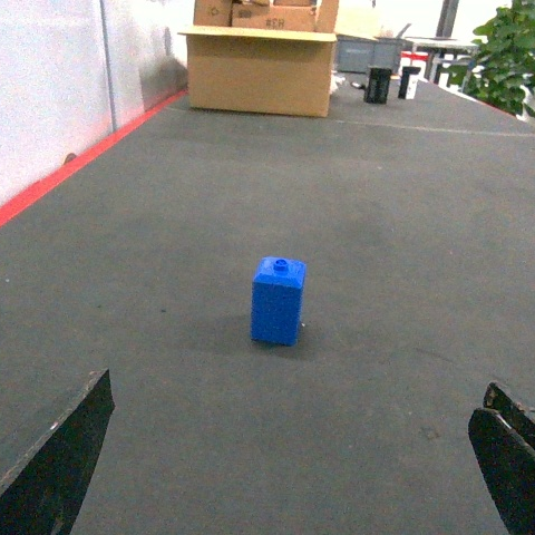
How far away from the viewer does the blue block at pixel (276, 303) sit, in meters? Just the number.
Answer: 0.422
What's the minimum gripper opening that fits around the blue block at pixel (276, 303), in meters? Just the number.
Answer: 0.046
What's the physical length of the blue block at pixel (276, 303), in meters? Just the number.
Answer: 0.083
